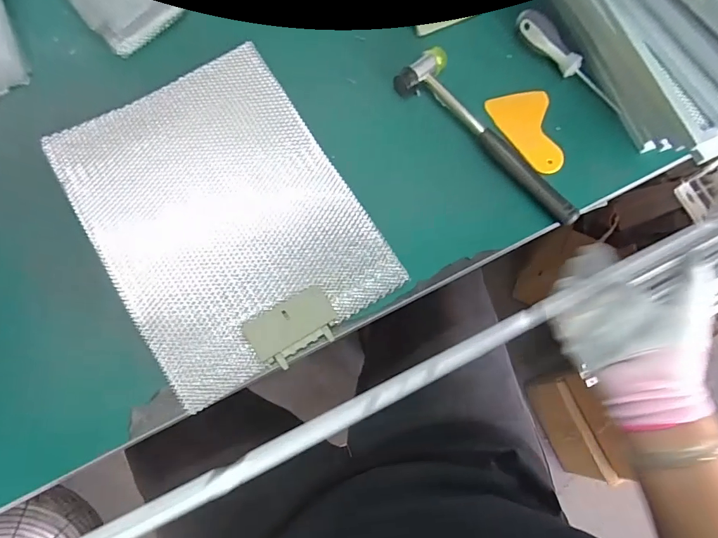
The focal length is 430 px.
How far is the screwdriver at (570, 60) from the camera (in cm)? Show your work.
Edge pixels: (526, 9), (617, 113)
Actual size parallel to the image plane ≈ 15.4 cm
Apparent size = √((617 - 526)² + (113 - 9)²) = 138 px
Depth = focal length × actual size / apparent size = 430 × 15.4 / 138 = 48.0 cm
